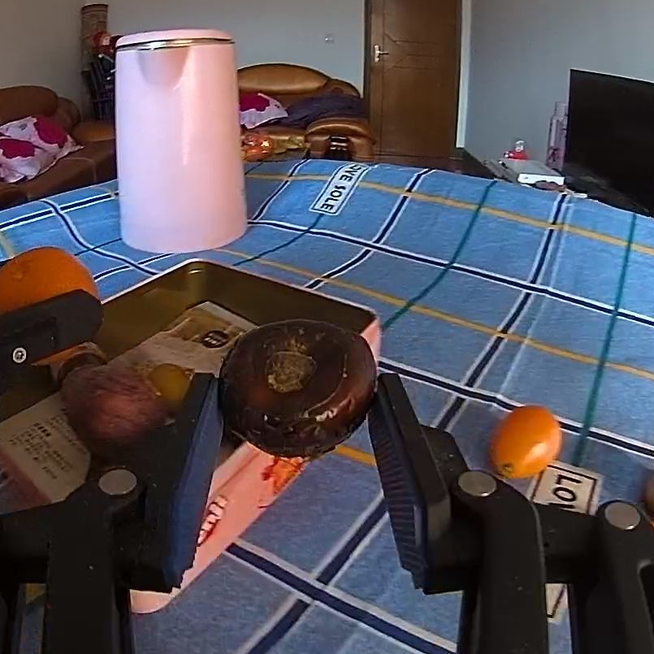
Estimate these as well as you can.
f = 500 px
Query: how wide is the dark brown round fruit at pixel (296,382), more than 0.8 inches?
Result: Yes
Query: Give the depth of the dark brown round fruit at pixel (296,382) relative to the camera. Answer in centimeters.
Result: 10.9
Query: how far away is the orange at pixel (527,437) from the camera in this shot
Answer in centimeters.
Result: 20.8
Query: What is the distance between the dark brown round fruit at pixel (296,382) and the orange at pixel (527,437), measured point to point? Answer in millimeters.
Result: 159
